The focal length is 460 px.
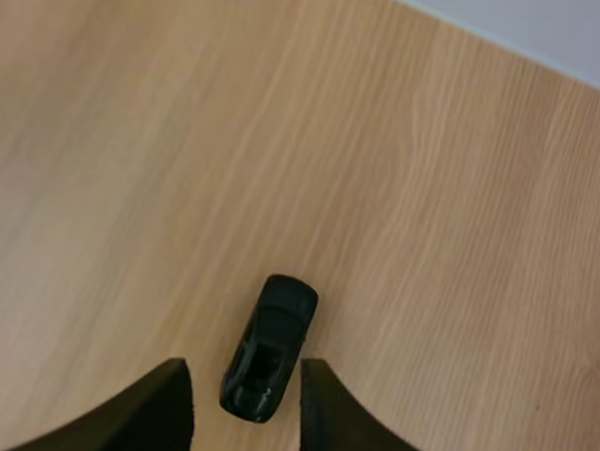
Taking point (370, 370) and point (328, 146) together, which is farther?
point (328, 146)

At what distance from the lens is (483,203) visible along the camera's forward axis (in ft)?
0.834

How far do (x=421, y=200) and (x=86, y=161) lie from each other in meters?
0.175

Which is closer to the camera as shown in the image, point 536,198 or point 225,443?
point 225,443

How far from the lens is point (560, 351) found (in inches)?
9.46

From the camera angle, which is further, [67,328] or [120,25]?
[120,25]

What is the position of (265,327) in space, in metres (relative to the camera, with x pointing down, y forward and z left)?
(0.047, 0.207, 0.016)

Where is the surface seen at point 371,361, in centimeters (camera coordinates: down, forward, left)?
(6.8, 22.5, -3.6)

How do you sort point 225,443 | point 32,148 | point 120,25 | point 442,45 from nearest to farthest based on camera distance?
point 225,443
point 32,148
point 120,25
point 442,45

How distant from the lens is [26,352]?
0.205m

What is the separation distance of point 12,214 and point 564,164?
29.8cm

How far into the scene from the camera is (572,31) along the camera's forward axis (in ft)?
0.831

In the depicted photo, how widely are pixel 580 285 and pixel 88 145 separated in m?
0.273

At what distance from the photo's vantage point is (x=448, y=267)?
0.796 ft

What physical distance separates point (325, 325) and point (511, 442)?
4.41 inches

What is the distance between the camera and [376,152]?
253mm

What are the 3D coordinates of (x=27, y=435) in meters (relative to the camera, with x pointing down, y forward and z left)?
(0.093, 0.196, 0.122)

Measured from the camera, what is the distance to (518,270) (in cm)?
24.8

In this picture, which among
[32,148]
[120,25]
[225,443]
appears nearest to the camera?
[225,443]

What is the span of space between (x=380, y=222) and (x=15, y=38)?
21.3 cm

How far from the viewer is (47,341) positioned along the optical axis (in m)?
0.208

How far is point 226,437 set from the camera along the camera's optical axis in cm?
20.8

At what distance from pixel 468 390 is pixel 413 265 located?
0.070 meters
